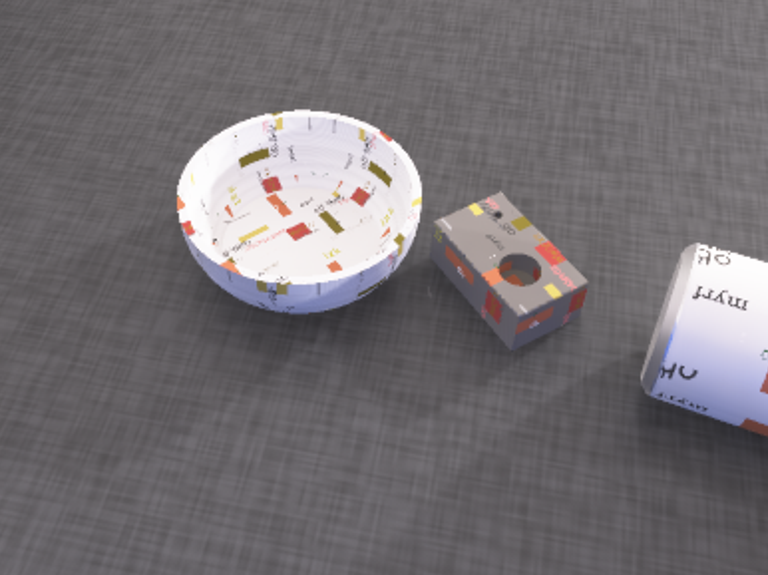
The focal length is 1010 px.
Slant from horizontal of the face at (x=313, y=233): 0 degrees
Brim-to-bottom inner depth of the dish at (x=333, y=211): 3.6cm
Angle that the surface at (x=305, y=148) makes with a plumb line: 18 degrees
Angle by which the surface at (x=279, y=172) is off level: 56 degrees
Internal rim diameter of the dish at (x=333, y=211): 10.3cm
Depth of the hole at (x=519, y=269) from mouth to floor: 1.1cm
